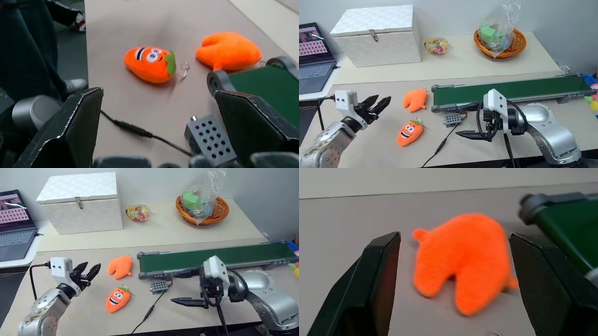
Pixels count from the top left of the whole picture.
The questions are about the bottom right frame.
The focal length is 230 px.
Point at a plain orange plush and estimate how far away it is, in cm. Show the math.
Position in the image: (467, 260)
Edges: (451, 218), (472, 314)
Size in the image = √((472 - 451)² + (314 - 218)²) = 98 px
Real size ≈ 9.3 cm
Distance from the camera = focal length × real size / size in the image = 230 × 9.3 / 98 = 21.8 cm
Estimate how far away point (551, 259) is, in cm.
7.2
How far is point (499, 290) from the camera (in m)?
0.207
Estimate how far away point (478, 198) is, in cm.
33.4
